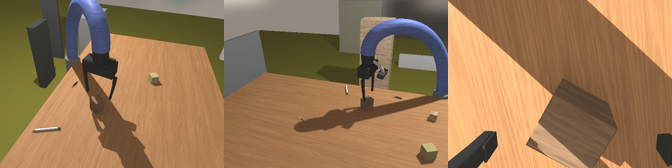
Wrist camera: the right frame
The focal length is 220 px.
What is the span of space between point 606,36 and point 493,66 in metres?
0.111

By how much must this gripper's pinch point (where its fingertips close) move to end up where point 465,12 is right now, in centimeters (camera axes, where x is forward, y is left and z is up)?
(7.5, 9.8, 10.1)

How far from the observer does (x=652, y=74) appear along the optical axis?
20.0cm

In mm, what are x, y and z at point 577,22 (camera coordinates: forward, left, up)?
(199, -16, 56)

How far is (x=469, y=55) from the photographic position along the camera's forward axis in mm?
217

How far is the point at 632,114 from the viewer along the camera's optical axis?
0.210 metres

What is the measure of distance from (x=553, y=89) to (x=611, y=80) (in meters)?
0.057

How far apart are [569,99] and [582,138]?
2.9 centimetres

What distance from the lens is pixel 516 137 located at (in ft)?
0.752

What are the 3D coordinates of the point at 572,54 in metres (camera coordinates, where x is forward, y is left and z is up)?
(0.205, -0.012, 0.027)

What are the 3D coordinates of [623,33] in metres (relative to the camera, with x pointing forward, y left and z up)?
(0.196, -0.057, 0.046)

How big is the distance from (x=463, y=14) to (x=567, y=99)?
13.4 centimetres

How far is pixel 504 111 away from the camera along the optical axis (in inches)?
8.85

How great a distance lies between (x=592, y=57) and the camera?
0.204 meters

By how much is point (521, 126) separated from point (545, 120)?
81 millimetres

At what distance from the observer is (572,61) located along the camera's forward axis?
0.678ft

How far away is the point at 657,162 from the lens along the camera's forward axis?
21.8 centimetres

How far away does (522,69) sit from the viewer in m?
0.214

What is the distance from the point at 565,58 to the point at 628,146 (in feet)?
0.354
